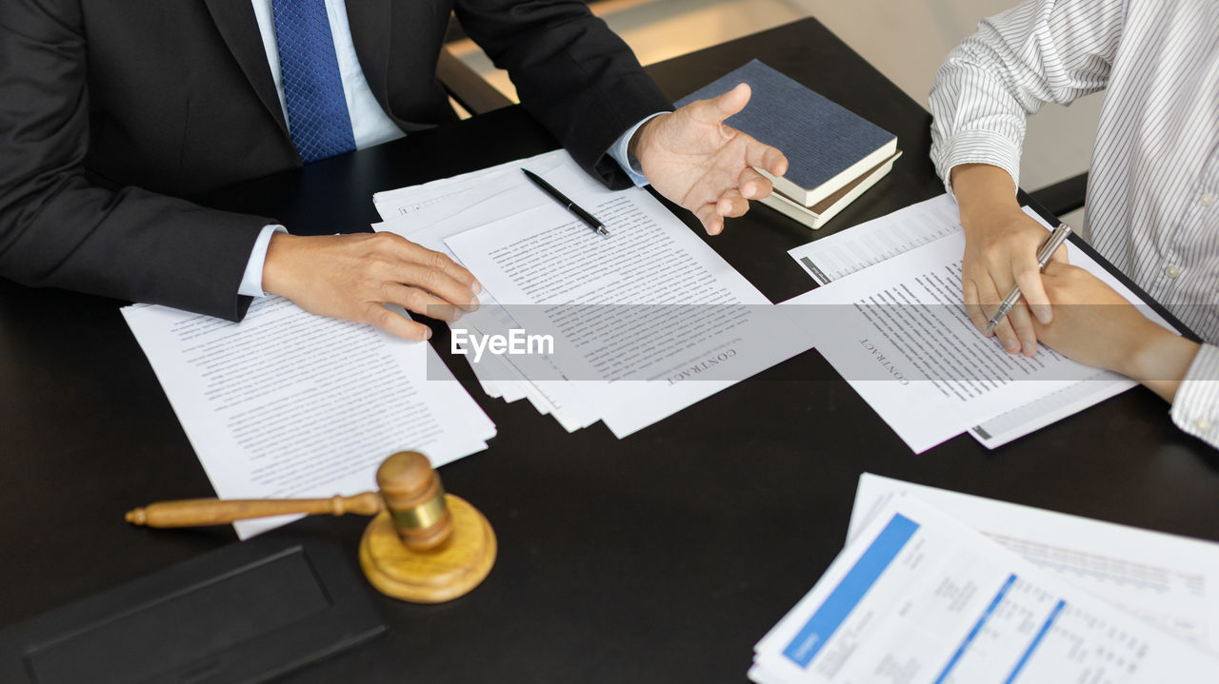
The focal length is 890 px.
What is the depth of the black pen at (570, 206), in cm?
127.2
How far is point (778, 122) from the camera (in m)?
1.347
